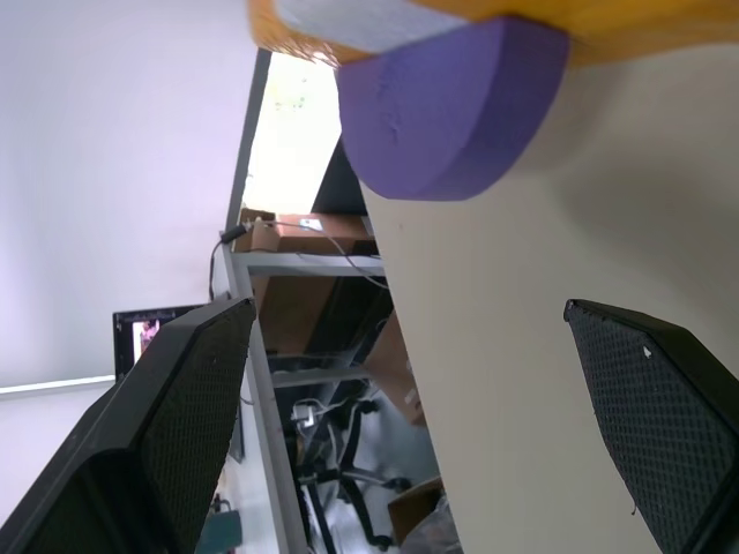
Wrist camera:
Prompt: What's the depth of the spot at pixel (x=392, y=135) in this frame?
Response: 16 cm

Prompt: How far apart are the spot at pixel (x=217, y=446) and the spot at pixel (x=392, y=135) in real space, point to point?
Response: 12 cm

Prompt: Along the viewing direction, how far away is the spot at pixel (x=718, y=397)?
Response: 6 cm

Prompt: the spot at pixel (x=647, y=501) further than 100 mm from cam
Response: no

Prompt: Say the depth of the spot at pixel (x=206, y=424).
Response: 7 cm

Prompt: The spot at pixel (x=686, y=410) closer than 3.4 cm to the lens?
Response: no

